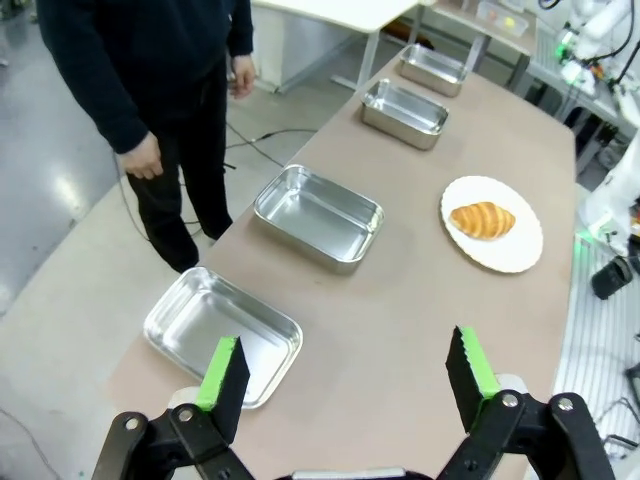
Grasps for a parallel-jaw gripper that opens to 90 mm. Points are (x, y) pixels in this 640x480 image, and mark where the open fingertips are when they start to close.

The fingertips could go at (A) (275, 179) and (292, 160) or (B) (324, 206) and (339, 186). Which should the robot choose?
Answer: B

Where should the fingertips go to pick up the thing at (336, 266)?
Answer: [[361, 231], [386, 241]]

